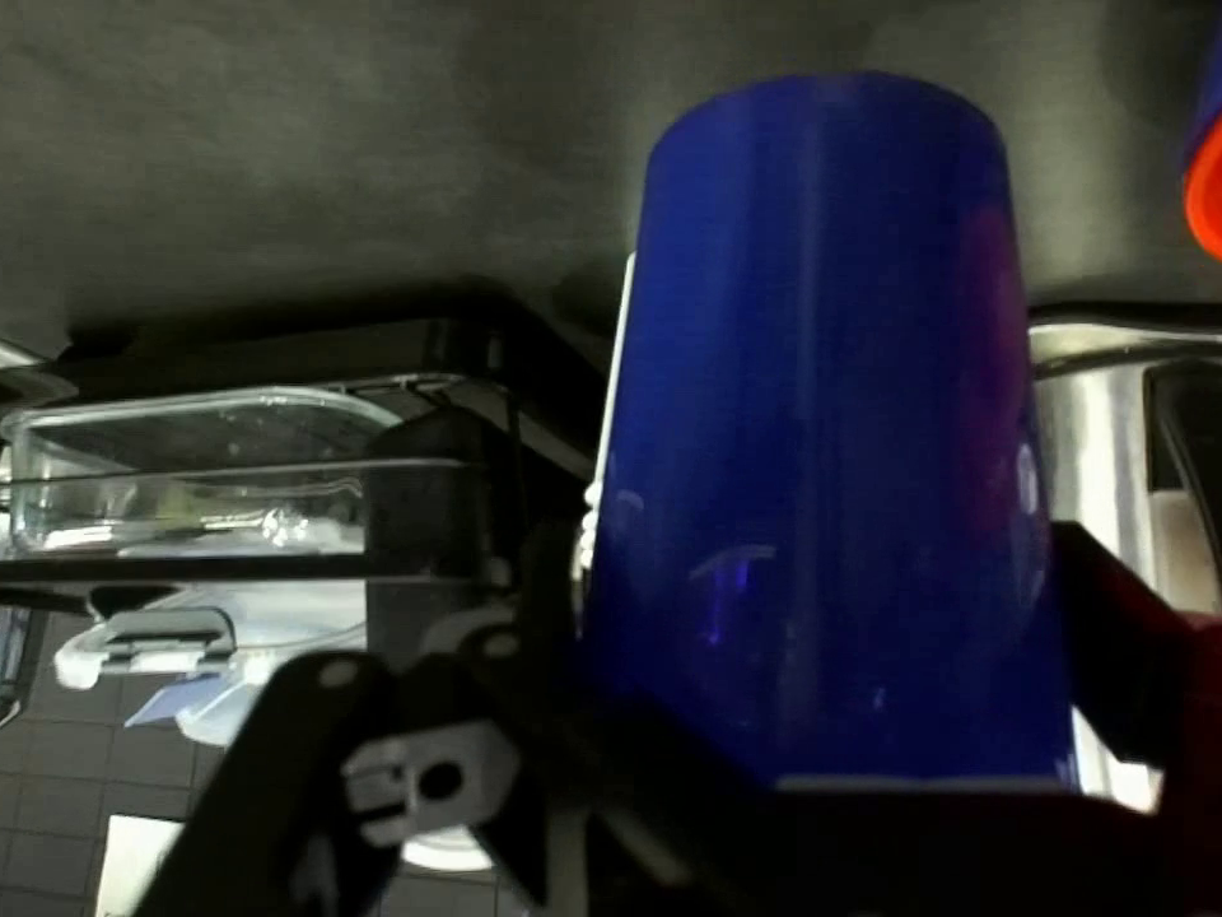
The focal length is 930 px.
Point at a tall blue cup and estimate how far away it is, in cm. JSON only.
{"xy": [817, 609], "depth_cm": 11.9}
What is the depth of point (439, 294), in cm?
37.5
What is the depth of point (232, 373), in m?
0.358
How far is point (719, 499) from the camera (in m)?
0.128
